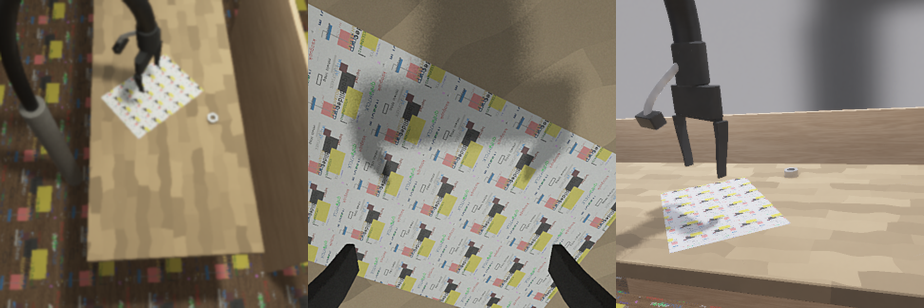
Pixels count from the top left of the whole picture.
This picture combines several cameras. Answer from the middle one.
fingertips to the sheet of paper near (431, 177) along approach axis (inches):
3.2
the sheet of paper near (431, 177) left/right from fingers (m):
0.018 left
